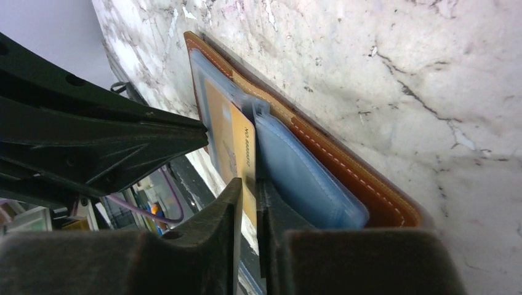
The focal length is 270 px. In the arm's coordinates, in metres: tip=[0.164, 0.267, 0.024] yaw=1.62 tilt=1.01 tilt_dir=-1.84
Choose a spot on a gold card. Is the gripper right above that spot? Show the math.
Gold card: at (232, 127)
Where the gripper would land: (269, 173)
Error right in the image ≈ -0.014 m
Error up in the image ≈ 0.029 m
Image right, in the arm's axes = (cos(yaw), sin(yaw)) = (cos(1.62), sin(1.62)) = (-0.049, 0.999)
Image up, in the arm's axes = (-sin(yaw), cos(yaw)) = (-0.999, -0.049)
Move = error right · image right + error up · image up = -0.014 · (-0.049, 0.999) + 0.029 · (-0.999, -0.049) = (-0.028, -0.015) m
New position = tip + move = (0.164, 0.267) + (-0.028, -0.015) = (0.136, 0.252) m
Distance to move = √((-0.028)² + (-0.015)²) = 0.032 m
Lined up (within 0.02 m)? 0.032 ≥ 0.02, so no
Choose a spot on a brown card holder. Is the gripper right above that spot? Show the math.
Brown card holder: at (396, 212)
Where the gripper would land: (269, 173)
Error right in the image ≈ 0.072 m
Error up in the image ≈ 0.035 m (measured parallel to the ground, though from here the point appears below the landing spot)
Image right, in the arm's axes = (cos(yaw), sin(yaw)) = (cos(1.62), sin(1.62)) = (-0.049, 0.999)
Image up, in the arm's axes = (-sin(yaw), cos(yaw)) = (-0.999, -0.049)
Move = error right · image right + error up · image up = 0.072 · (-0.049, 0.999) + 0.035 · (-0.999, -0.049) = (-0.038, 0.070) m
New position = tip + move = (0.164, 0.267) + (-0.038, 0.070) = (0.126, 0.337) m
Distance to move = √((-0.038)² + 0.070²) = 0.080 m
Lined up (within 0.02 m)? 0.080 ≥ 0.02, so no
